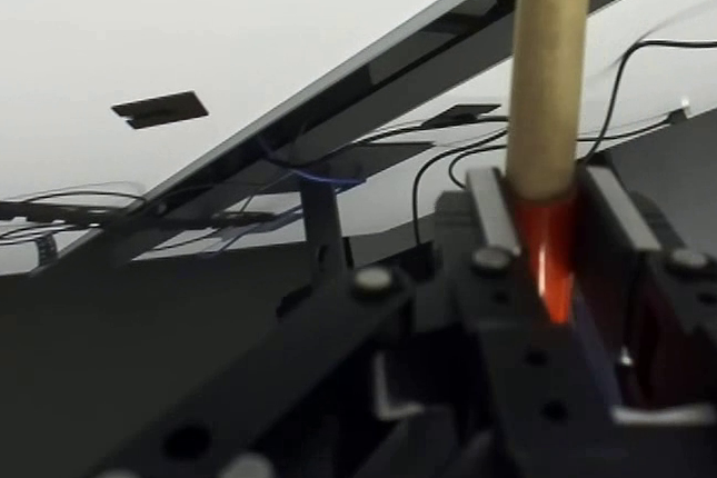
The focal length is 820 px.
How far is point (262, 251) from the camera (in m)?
1.783
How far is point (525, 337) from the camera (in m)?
0.101
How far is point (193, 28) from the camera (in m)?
0.609
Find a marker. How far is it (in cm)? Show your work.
Position in the image: (553, 7)
Edges: (515, 21), (585, 26)
Span in pixels = √((585 − 515)² + (26 − 21)²) = 70 px
Actual span ≈ 1.4 cm
Depth = focal length × actual span / span in pixels = 820 × 1.4 / 70 = 16.4 cm
